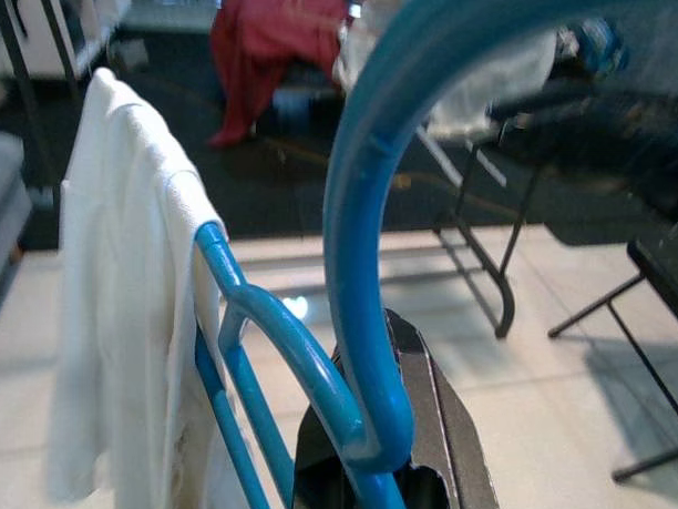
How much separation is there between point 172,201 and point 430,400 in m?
0.106

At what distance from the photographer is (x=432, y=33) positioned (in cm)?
4.1

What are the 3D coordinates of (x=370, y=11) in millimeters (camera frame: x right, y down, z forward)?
(57, -440, 804)

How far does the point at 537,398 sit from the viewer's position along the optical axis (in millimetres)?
970

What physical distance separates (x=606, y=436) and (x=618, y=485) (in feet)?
0.327

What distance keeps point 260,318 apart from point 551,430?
1.004 meters

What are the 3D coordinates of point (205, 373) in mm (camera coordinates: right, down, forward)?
(-43, 39, 145)

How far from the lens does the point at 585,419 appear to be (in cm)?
93.9

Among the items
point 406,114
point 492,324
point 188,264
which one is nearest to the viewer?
point 406,114

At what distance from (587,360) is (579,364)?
2.7 cm

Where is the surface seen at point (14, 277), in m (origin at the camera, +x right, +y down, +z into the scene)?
(-0.773, 0.056, 1.062)

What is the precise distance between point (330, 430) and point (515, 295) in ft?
4.151

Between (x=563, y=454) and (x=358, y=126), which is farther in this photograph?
(x=563, y=454)

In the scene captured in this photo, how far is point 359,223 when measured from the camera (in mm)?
54

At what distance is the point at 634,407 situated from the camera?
0.972 m

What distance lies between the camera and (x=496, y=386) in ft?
3.236

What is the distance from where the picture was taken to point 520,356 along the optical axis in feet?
3.477

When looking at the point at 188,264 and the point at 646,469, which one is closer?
the point at 188,264

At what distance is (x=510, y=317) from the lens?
1072mm

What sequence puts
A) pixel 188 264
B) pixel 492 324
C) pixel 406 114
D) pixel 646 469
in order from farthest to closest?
pixel 492 324
pixel 646 469
pixel 188 264
pixel 406 114

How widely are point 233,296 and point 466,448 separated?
0.202 ft

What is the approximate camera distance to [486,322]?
1140mm

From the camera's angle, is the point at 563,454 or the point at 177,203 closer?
the point at 177,203
